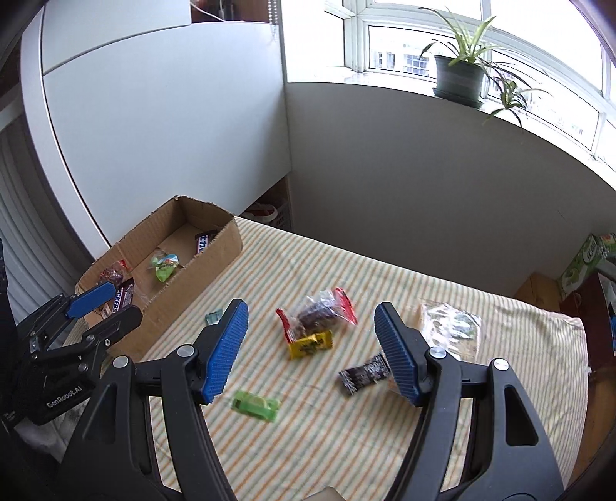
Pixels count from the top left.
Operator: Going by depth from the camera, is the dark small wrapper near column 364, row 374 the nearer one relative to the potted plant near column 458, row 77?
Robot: Yes.
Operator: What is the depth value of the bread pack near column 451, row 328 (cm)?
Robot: 20.5 cm.
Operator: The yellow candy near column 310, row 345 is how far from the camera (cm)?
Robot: 23.2 cm.
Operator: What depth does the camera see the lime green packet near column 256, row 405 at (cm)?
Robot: 19.5 cm.
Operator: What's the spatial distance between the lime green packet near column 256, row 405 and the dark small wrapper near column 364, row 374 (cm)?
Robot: 11.4 cm.
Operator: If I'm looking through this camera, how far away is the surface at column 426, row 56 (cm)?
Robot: 84.5 cm.
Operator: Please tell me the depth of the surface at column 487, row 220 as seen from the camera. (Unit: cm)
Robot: 56.1 cm.
